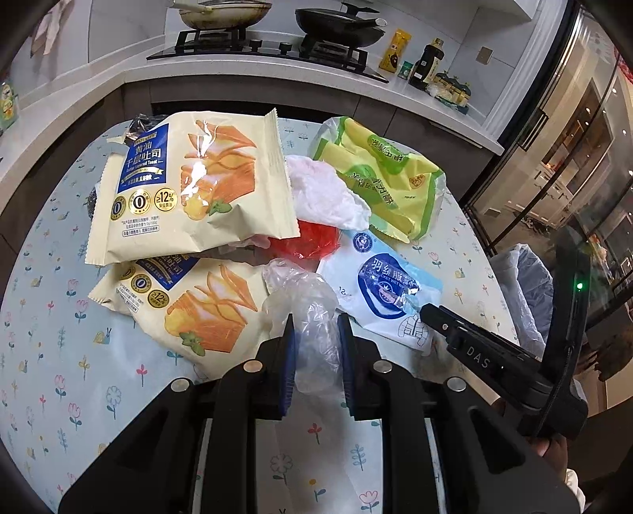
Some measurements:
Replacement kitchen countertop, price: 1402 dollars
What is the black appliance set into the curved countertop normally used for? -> Cooking food
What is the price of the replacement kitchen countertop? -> 1402 dollars
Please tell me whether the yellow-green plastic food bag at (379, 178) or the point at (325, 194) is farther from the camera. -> yellow-green plastic food bag
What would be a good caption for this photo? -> Food packages and plastic bags lie on a kitchen table in front of black gripper jaws.
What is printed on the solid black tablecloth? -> The tablecloth isn't black; it's pale blue with small flowers and plants.
